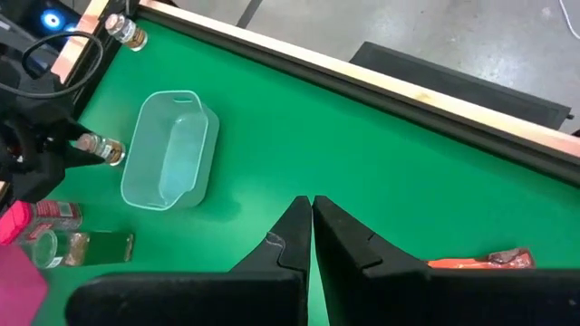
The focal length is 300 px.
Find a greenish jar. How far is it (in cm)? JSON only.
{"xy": [63, 248], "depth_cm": 34.6}
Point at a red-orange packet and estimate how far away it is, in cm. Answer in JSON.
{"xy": [514, 258], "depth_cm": 24.9}
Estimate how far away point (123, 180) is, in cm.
38.7
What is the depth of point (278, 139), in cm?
38.2
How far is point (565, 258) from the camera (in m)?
0.247
